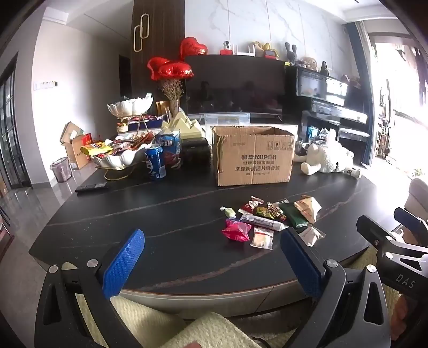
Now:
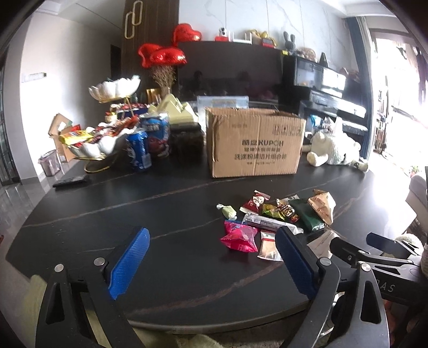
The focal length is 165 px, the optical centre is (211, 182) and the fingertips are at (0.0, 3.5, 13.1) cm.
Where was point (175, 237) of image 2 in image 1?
[185, 231]
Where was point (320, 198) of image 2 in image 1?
[305, 201]
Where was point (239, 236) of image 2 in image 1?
[236, 228]
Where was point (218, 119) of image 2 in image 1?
[221, 139]
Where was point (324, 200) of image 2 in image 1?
[308, 203]
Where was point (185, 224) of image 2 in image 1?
[195, 222]
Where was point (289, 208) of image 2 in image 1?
[278, 210]
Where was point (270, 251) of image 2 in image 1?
[260, 241]
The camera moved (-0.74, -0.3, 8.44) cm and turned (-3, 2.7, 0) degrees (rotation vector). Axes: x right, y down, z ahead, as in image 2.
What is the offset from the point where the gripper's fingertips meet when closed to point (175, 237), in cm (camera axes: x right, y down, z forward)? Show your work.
Match in image 1: (185, 231)
Lens distortion: small
Corrected for the turn = (185, 231) rotated by (3, -2.7, 0) degrees = (177, 222)
Disparity in y = 222 - 237 = -15 px
Pixels from centre = 222 - 182 = 40 px
Depth = (focal length * move down - pixels from centre * move ahead) / disparity = (165 * (-0.3) - 40 * 8.44) / (-15) = (-49.5 - 337.6) / (-15) = -387.1 / (-15) = 25.8 cm
Right of the camera ≈ -6.2 cm
Down from the camera ≈ 9.3 cm
Offset = (right, down, depth) - fingertips = (-6.2, 9.3, 25.8) - (0.0, 3.5, 13.1) = (-6.2, 5.8, 12.7) cm
Between the fingers? no
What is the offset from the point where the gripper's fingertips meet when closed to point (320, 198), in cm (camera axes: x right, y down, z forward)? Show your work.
Match in image 1: (305, 201)
Lens distortion: too large to triangulate
Depth by eye ≈ 26.7 cm
Right of the camera ≈ 21.1 cm
Down from the camera ≈ 3.1 cm
Offset = (right, down, depth) - fingertips = (21.1, 3.1, 26.7) - (0.0, 3.5, 13.1) = (21.1, -0.4, 13.6) cm
Between the fingers? no
